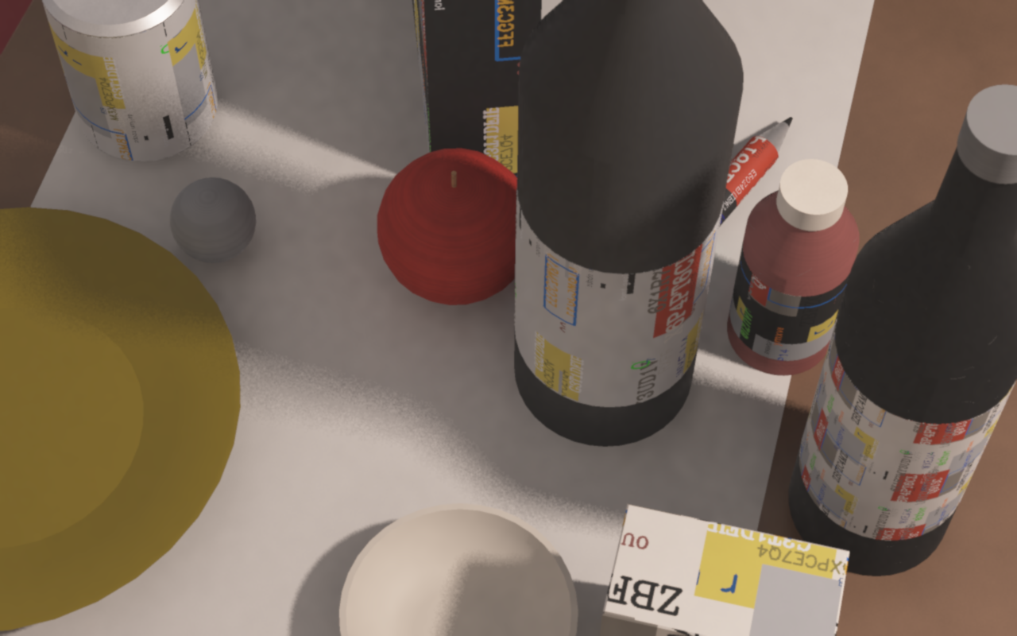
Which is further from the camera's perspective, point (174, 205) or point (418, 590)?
point (174, 205)

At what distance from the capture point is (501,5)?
0.906m

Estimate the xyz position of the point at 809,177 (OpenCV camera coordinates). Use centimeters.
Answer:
(13.4, -6.2, 87.8)

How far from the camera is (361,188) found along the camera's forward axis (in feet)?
3.363

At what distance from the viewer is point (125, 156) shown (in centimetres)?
102.5

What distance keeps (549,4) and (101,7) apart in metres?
0.262

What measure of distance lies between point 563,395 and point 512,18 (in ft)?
0.578

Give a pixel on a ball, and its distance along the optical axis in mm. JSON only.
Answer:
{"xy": [212, 219], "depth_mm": 967}

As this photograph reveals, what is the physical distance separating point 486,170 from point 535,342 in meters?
0.099

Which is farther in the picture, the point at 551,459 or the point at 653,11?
the point at 551,459

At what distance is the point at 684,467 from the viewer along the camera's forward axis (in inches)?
37.11

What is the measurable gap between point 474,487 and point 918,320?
0.268 meters

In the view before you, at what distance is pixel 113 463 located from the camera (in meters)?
0.937

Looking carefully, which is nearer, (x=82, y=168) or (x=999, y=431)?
(x=999, y=431)

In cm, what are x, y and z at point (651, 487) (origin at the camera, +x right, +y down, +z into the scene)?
(6.8, 8.1, 93.7)

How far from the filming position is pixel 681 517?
0.831m

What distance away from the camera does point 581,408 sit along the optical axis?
3.015ft

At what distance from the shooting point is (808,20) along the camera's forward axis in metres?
1.084
